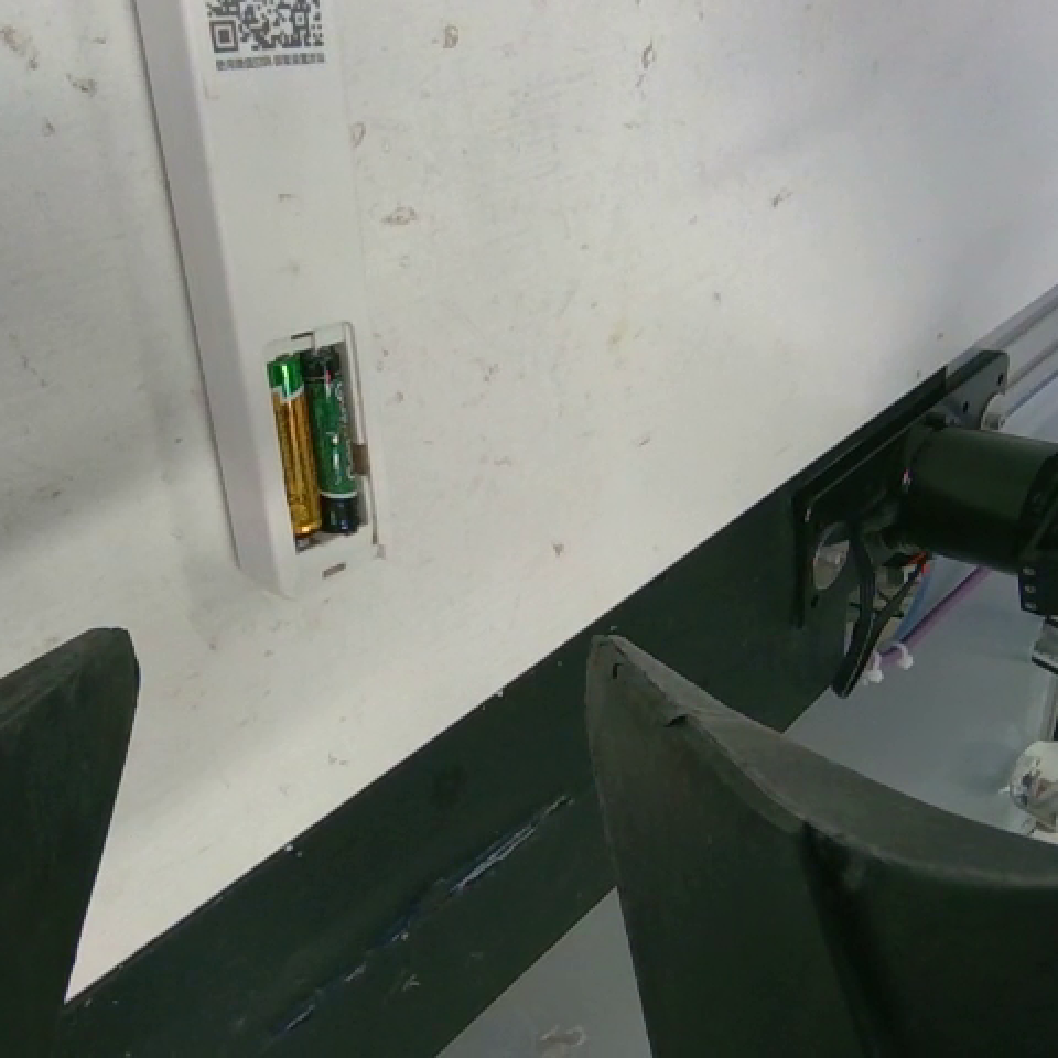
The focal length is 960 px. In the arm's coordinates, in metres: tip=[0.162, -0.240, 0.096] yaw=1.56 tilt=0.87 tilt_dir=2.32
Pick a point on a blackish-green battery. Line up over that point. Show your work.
Blackish-green battery: at (322, 364)
Going straight down, the gripper lands at: (117, 517)
Offset right in the image ~ 0.043 m
Offset up in the image ~ 0.031 m
Image right, in the arm's axes = (cos(yaw), sin(yaw)) = (cos(1.56), sin(1.56)) = (0.011, 1.000)
Image up, in the arm's axes = (-sin(yaw), cos(yaw)) = (-1.000, 0.011)
Move = offset right * image right + offset up * image up = 0.043 * (0.011, 1.000) + 0.031 * (-1.000, 0.011) = (-0.031, 0.043) m
Target = tip + move = (0.162, -0.240) + (-0.031, 0.043) = (0.131, -0.197) m
Distance to move = sqrt((-0.031)**2 + 0.043**2) = 0.053 m
Lined up to begin with (within 0.02 m)? 0.053 >= 0.02, so no
